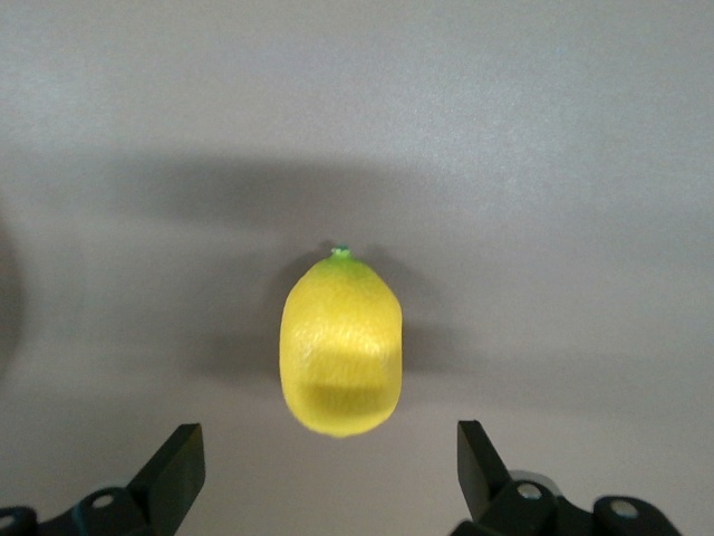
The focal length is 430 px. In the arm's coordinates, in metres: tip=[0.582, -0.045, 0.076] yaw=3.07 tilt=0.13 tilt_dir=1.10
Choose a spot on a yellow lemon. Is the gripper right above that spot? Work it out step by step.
Yellow lemon: at (340, 345)
Spot straight below the gripper: (335, 401)
Offset right in the picture: about 0.003 m
Offset up in the picture: about 0.025 m
Picture right, in the arm's axes = (cos(yaw), sin(yaw)) = (cos(3.07), sin(3.07)) = (-0.997, 0.072)
Picture up, in the arm's axes = (-sin(yaw), cos(yaw)) = (-0.072, -0.997)
Move = offset right * picture right + offset up * picture up = 0.003 * (-0.997, 0.072) + 0.025 * (-0.072, -0.997) = (-0.005, -0.025) m
Goal = tip + move = (0.582, -0.045) + (-0.005, -0.025) = (0.577, -0.070) m
Length of the move = sqrt((-0.005)^2 + (-0.025)^2) = 0.025 m
Lined up (within 0.02 m)? 0.025 >= 0.02, so no
